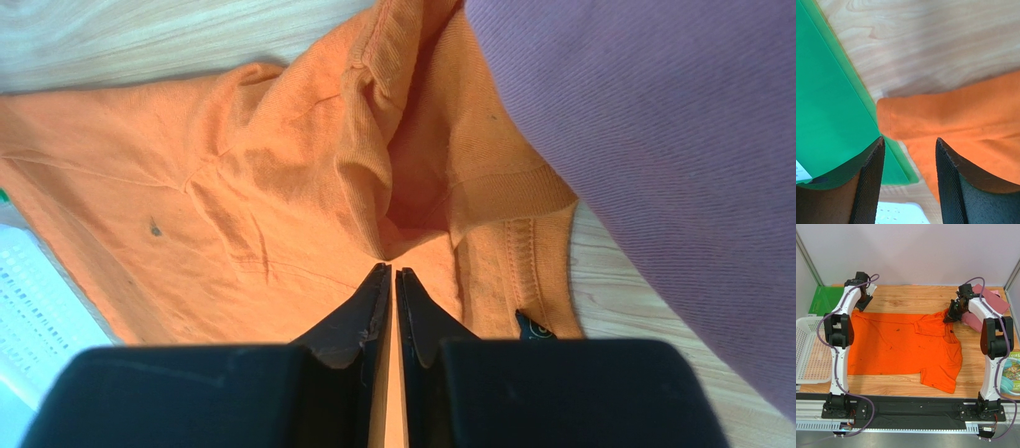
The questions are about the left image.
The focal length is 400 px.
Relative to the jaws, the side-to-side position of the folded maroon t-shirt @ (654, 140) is 1.7 in to the right.
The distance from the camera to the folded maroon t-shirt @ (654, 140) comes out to 2.5 in.
